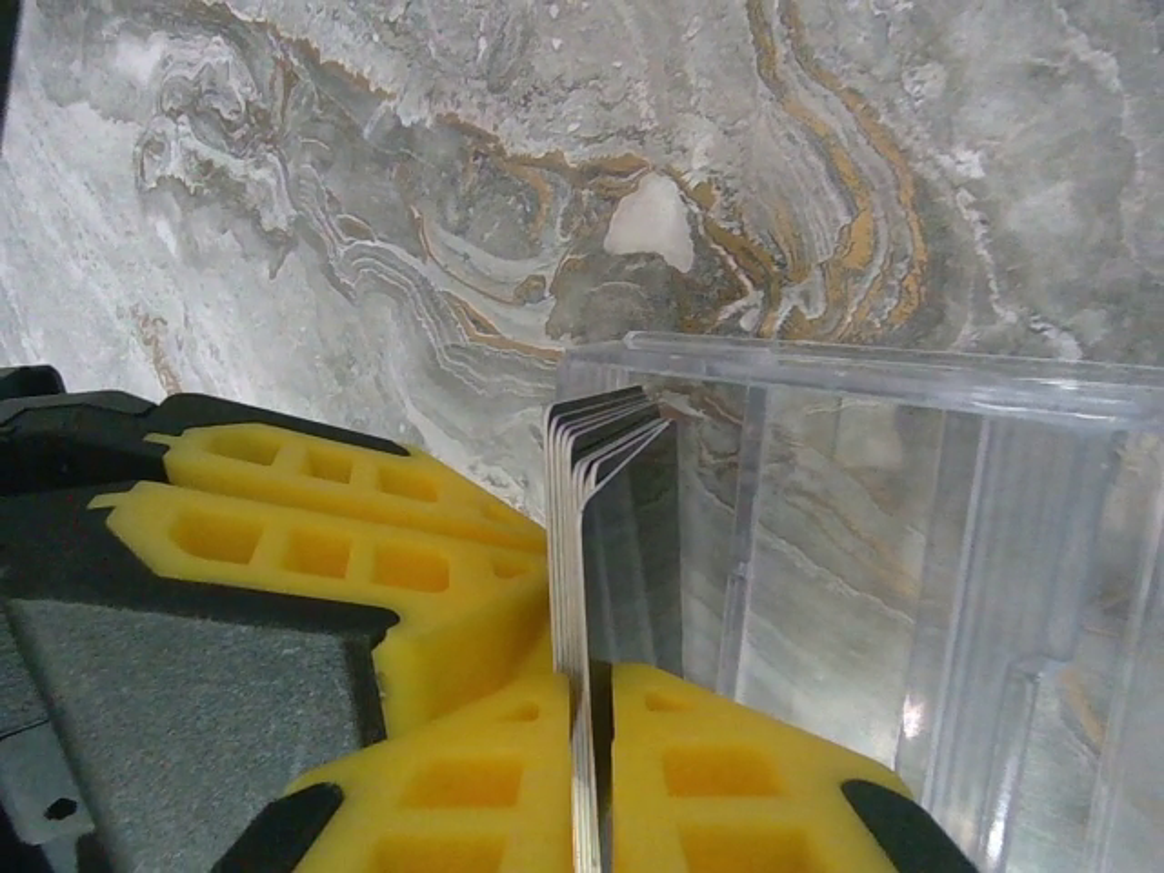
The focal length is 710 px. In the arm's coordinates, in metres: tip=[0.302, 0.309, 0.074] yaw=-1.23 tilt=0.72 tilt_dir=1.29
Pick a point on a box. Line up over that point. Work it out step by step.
Box: at (923, 559)
Going straight down, the gripper lands at: (636, 678)
Gap right in the image ≈ 0.030 m
Gap up in the image ≈ 0.012 m
Image right, in the arm's axes = (cos(yaw), sin(yaw)) = (cos(-1.23), sin(-1.23)) = (0.334, -0.942)
Image up, in the arm's axes = (-sin(yaw), cos(yaw)) = (0.942, 0.334)
Move = gap right × image right + gap up × image up = 0.030 × (0.334, -0.942) + 0.012 × (0.942, 0.334) = (0.021, -0.024) m
Goal = tip + move = (0.302, 0.309) + (0.021, -0.024) = (0.323, 0.285) m
Distance to move = √(0.021² + (-0.024)²) = 0.032 m
Already lined up (within 0.02 m)? 0.032 ≥ 0.02, so no
